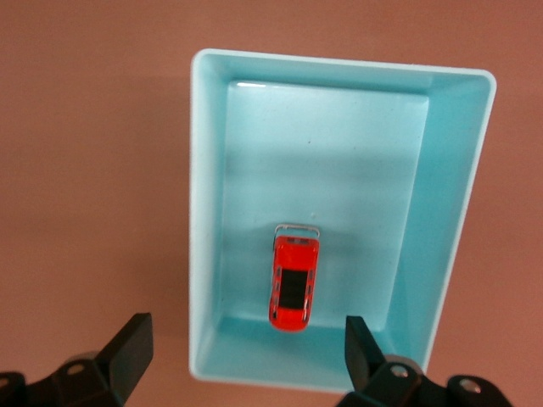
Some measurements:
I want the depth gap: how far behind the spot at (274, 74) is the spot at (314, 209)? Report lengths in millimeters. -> 73mm
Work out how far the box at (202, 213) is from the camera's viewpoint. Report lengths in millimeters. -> 317mm
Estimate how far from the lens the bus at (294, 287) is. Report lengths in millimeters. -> 355mm
